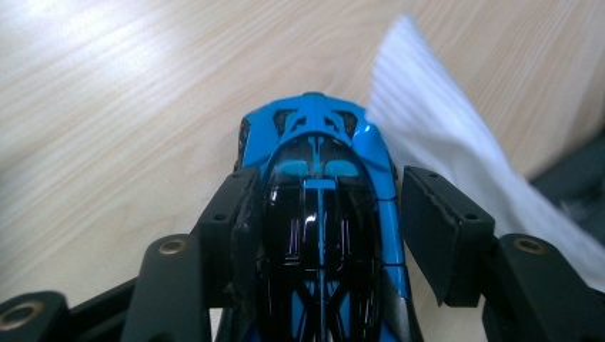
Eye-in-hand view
Input: From the camera's point of view, which is nearer: the wipe located at [441, 134] or the table located at [107, 107]?
Output: wipe
Input: How far off is the toy car located at [321, 198] from whoever took this picture? Give it in inches.
Output: 4
Input: Tell me the distance between the toy car located at [321, 198] and the table located at [107, 107]. Give it in inches.
Output: 6
Input: what depth is the surface at [243, 302] at
Give it in inches.
Output: 3
Input: Relative to the camera, is the surface at [405, 54] nearer than the surface at [246, 230]? (yes/no)
Output: no
